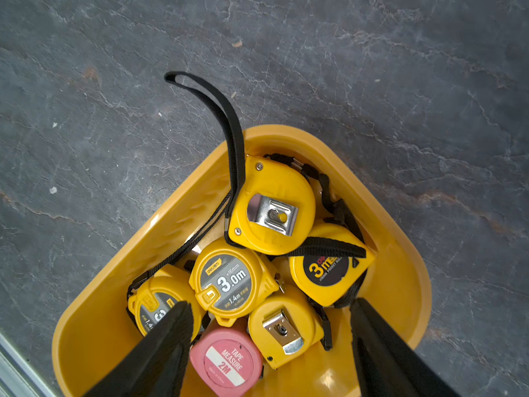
Along the gripper's pointing direction, how far is the fingertip plane from the yellow tape seen at [231, 278]? Roughly is fine.

6 cm

Work out how far left or right the half-hidden tape seen at [155, 302] is from the claw. Roughly is fine.

9 cm left

Need the left-right offset of the pink tape seen at [225, 359] wrt the fingertips. Roughly is fine.

4 cm left

Teleop check: in the wrist view, should I jog up or down to line up with the pink tape seen at [225, 359], and how far? Roughly is fine.

12 cm down

how far the strapped tape seen at [326, 271] from gripper fingers
Roughly is fine.

9 cm

Test item: indicate whether the yellow tape seen at [231, 278] is located left or right of the gripper.

left

